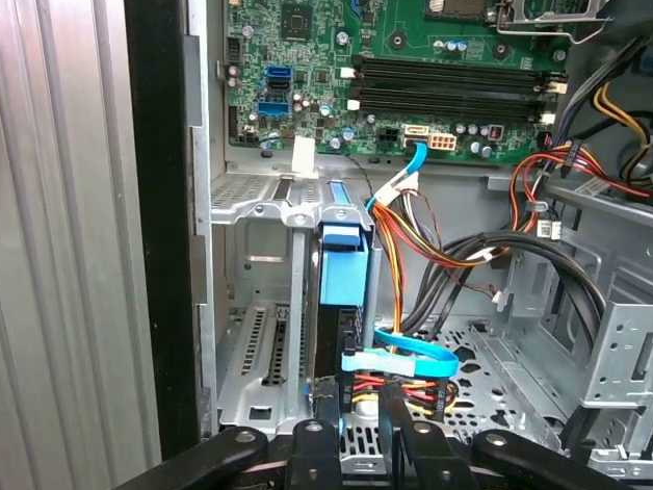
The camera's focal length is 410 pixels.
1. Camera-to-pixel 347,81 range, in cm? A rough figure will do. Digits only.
30
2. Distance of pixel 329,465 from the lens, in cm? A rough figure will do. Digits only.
9
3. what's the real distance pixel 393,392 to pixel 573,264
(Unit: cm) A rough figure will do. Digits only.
18
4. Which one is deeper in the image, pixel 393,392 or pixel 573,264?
pixel 573,264
